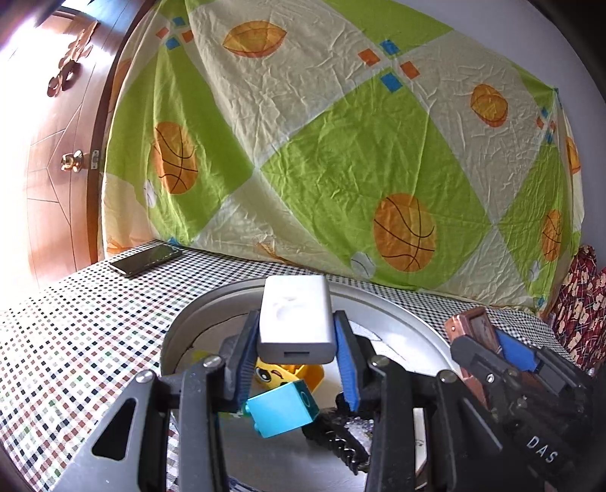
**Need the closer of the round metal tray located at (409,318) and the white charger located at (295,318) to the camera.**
white charger

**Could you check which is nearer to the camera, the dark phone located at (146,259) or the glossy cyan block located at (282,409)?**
glossy cyan block

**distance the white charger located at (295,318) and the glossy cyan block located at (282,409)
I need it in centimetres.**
7.3

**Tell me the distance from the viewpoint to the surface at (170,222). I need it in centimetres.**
46.7

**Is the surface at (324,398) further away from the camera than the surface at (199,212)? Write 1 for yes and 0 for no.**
0

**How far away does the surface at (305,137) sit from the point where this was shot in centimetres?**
39.3

